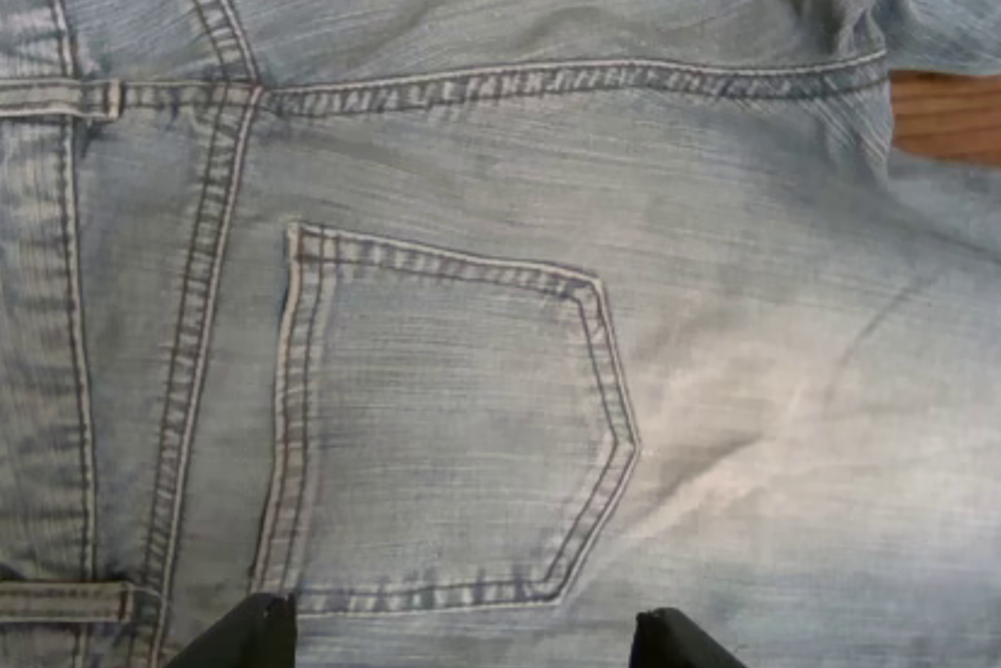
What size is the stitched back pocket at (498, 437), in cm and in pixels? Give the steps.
True size: about 13.1 cm
Endpoints: (278, 415), (636, 452)
Size in pixels = sqrt((636 - 278)^2 + (452 - 415)^2) = 360 px
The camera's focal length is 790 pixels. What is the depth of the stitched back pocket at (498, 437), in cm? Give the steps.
Distance = focal length * true size / size in pixels = 790 * 13.1 / 360 = 28.7 cm
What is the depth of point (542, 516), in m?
0.29
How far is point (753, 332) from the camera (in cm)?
29.7
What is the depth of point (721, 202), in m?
0.29
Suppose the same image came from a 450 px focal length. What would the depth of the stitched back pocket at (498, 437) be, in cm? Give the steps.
Distance = focal length * true size / size in pixels = 450 * 13.1 / 360 = 16.4 cm
